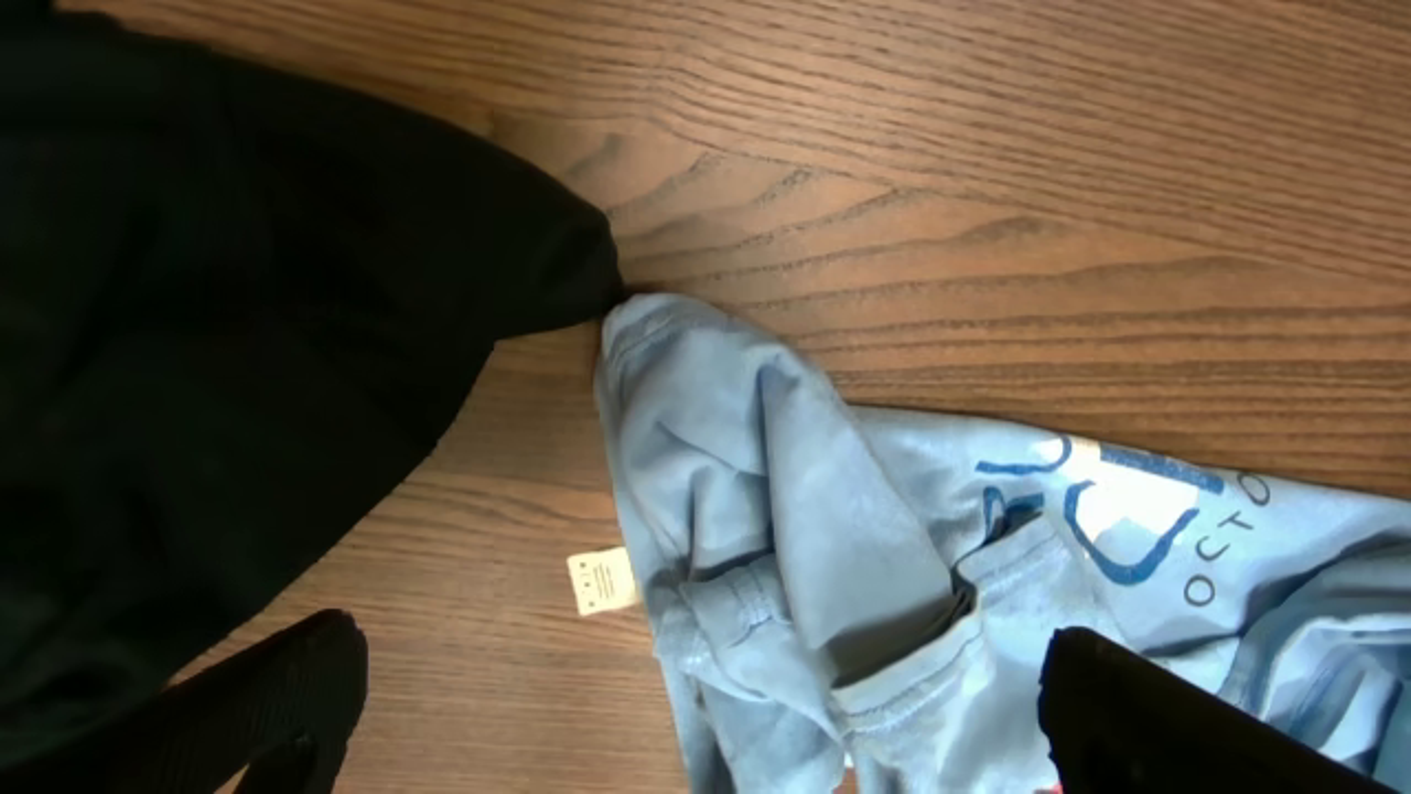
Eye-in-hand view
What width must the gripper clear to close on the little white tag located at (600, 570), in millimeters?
22 millimeters
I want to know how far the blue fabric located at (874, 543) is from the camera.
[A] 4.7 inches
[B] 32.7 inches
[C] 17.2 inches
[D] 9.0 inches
D
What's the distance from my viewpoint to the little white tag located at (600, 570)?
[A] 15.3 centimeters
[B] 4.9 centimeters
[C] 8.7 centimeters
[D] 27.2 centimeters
D
